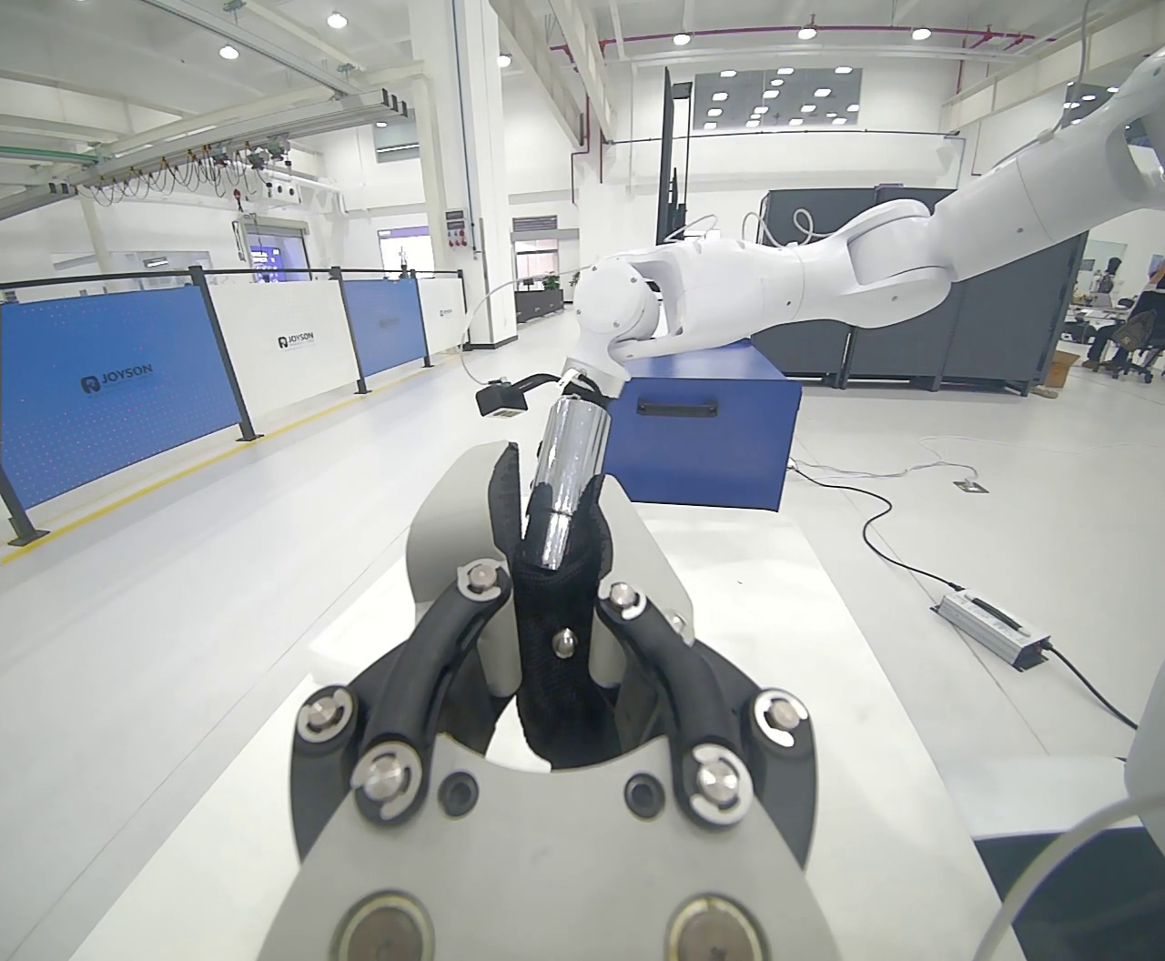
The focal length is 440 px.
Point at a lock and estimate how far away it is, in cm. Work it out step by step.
Position in the image: (569, 466)
Edges: (534, 477), (585, 487)
Apparent size = sqrt((585 - 534)**2 + (487 - 477)**2) = 52 px
Real size ~ 1.6 cm
Depth = focal length * real size / apparent size = 440 * 1.6 / 52 = 13.5 cm
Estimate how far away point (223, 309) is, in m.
2.924
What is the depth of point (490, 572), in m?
0.095
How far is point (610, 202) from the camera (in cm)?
740.3
